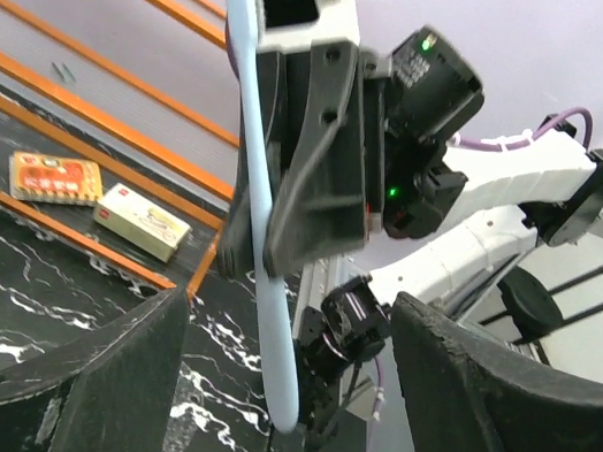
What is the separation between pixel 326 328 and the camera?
570mm

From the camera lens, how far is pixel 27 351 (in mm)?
418

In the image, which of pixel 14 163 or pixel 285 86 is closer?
pixel 285 86

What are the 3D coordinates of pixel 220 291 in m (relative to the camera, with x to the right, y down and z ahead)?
(-0.113, 0.091, 0.621)

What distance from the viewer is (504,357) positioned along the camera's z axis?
89 mm

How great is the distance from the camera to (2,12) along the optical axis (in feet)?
1.818

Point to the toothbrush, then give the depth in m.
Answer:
(273, 311), 0.171 m

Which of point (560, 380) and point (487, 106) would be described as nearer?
point (560, 380)

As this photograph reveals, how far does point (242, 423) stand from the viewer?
486 millimetres

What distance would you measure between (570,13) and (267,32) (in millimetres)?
562

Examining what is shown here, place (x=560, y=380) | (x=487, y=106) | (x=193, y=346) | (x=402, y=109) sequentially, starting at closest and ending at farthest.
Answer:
(x=560, y=380), (x=402, y=109), (x=193, y=346), (x=487, y=106)

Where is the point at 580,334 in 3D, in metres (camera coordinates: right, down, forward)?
(1.536, 0.596, 2.469)

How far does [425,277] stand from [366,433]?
22.2cm

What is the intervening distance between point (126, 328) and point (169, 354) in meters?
0.027

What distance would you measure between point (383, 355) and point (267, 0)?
1.947ft

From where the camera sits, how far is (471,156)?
39.5cm

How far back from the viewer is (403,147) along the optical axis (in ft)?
1.069

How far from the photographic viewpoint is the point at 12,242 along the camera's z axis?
1.635 ft
